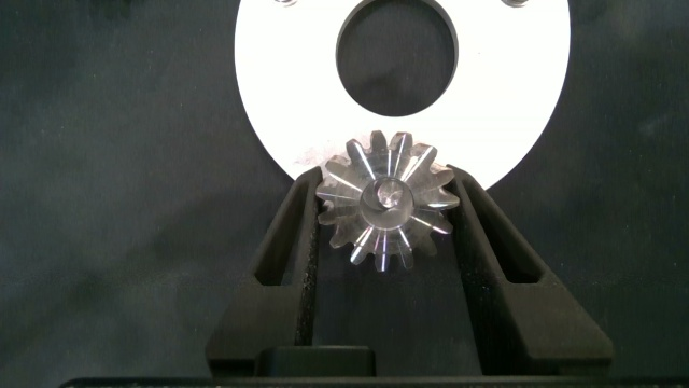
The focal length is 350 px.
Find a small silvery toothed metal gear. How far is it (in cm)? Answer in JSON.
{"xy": [385, 198], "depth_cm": 10.2}
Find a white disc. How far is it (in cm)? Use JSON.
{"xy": [484, 122], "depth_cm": 14.1}
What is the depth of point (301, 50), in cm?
14.3
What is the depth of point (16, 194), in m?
0.18
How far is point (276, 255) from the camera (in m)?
0.09
